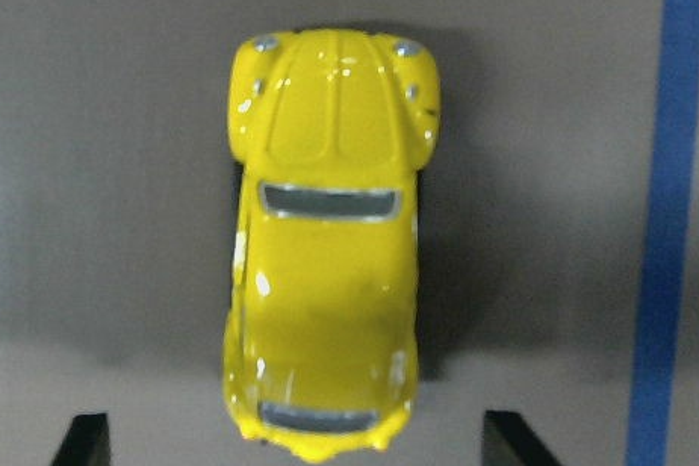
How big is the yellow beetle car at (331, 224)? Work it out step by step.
Real span: about 9.7 cm
Endpoints: (327, 459), (335, 29)
Apparent span = sqrt((335 - 327)^2 + (459 - 29)^2) = 430 px
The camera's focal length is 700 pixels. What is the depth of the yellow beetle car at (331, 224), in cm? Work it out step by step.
Distance = focal length * real span / apparent span = 700 * 9.7 / 430 = 15.8 cm
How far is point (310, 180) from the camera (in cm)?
15.3
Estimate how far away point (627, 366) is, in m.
0.187
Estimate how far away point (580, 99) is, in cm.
18.0
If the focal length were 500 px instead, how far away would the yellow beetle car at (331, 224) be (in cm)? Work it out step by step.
Distance = focal length * real span / apparent span = 500 * 9.7 / 430 = 11.3 cm
